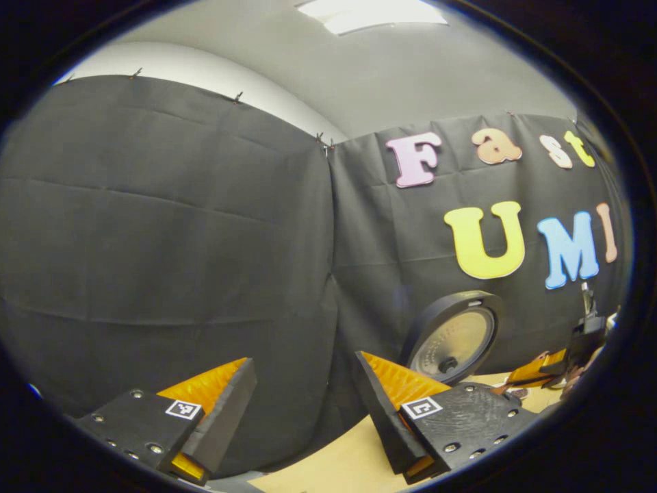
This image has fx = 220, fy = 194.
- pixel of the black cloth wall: (160, 226)
